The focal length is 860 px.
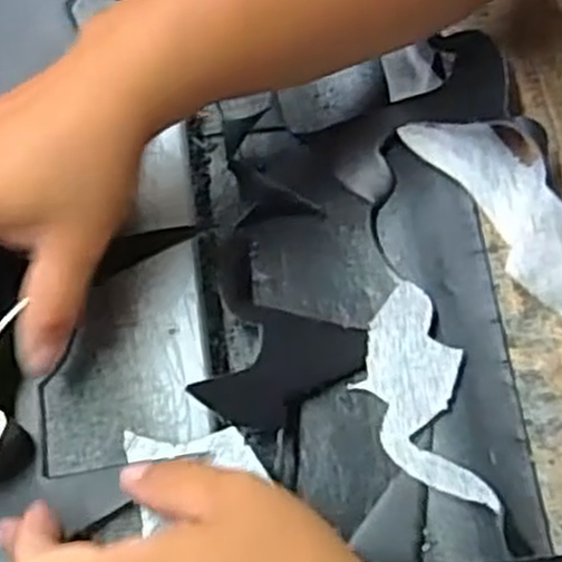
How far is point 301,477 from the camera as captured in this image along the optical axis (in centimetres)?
41.1

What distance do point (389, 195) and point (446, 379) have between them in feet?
0.338

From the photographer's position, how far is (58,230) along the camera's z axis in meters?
0.346

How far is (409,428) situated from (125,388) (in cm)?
13.3

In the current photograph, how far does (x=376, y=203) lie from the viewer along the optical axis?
1.472 ft

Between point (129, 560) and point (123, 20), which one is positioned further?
point (123, 20)

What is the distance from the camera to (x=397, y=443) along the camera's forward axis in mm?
403

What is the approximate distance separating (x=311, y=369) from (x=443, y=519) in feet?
0.295

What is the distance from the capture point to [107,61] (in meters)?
0.347

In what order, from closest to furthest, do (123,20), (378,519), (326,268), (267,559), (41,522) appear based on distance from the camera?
(267,559), (41,522), (123,20), (378,519), (326,268)

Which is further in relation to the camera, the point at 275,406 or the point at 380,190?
the point at 380,190

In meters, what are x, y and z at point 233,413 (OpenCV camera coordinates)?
(-0.022, 0.060, 0.393)

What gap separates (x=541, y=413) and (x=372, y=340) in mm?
84

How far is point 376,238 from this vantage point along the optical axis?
443 millimetres

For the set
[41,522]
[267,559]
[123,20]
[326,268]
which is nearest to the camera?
[267,559]

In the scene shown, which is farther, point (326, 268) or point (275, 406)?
point (326, 268)

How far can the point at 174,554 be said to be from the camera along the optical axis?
29.3 cm

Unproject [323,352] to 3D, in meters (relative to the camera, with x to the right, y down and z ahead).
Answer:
(0.021, 0.035, 0.418)

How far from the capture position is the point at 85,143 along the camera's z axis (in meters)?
0.343

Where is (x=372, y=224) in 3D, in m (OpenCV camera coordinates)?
(0.048, -0.029, 0.445)

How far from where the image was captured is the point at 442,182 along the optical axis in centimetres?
43.7

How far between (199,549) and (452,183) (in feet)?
0.754
